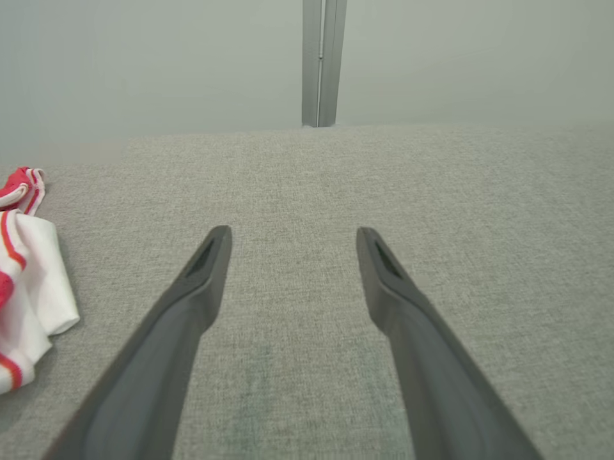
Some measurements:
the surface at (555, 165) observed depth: 27.8 cm
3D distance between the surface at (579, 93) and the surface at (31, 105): 113.9 cm
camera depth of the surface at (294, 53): 56.1 cm
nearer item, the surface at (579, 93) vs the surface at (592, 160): The surface at (592, 160)
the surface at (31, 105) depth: 54.9 cm
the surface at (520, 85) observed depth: 65.3 cm
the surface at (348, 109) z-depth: 64.5 cm
